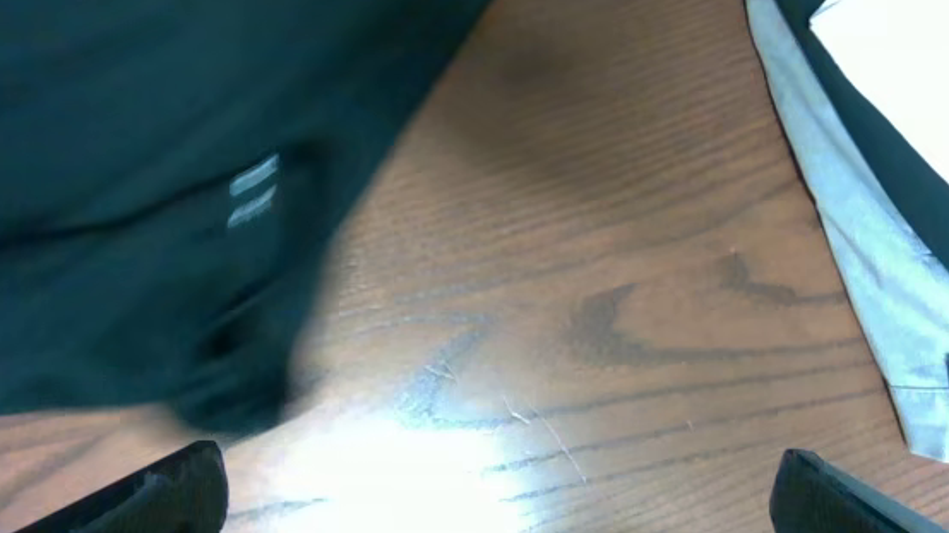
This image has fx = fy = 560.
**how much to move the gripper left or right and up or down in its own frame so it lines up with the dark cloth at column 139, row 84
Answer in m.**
left 0.178; up 0.049

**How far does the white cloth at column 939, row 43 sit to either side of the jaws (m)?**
right 0.189

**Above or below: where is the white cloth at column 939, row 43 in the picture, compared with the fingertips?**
above

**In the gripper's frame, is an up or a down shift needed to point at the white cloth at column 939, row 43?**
up

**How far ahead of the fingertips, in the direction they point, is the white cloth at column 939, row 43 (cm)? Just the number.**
18.8

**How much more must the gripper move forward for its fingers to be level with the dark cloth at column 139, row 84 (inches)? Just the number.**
8.5

